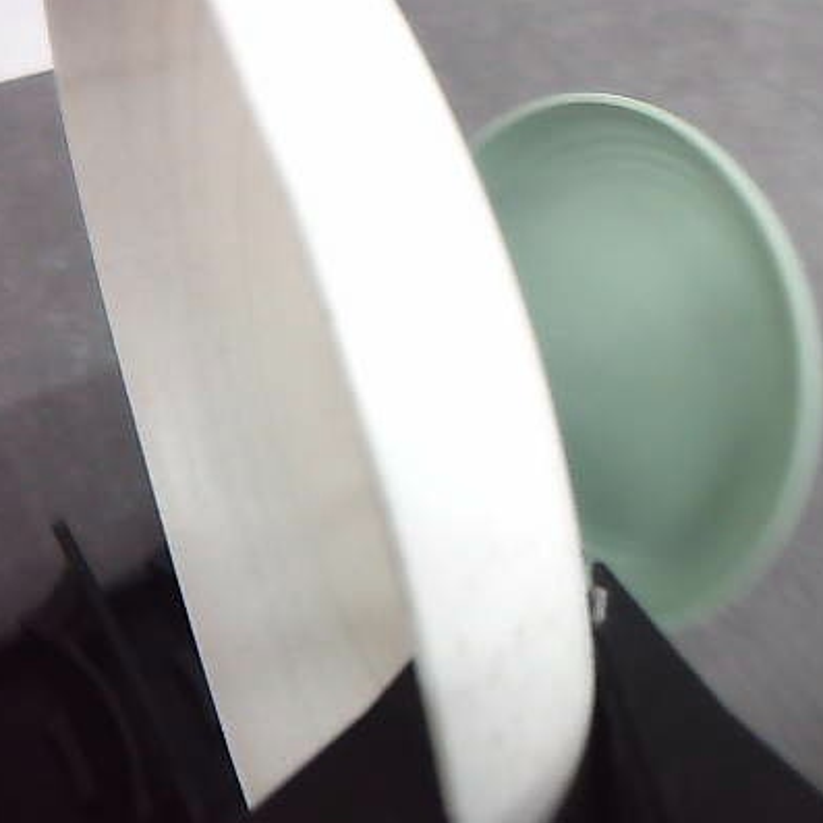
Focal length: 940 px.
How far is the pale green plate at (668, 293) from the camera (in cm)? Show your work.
Actual span ≈ 17.2 cm
Opposite edges: (607, 96), (744, 585)
Span in the image = √((744 − 607)² + (585 − 96)²) = 508 px
Depth = focal length × actual span / span in the image = 940 × 17.2 / 508 = 31.8 cm
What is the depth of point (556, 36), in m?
0.68
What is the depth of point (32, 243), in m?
0.48
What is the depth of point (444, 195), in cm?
8.0
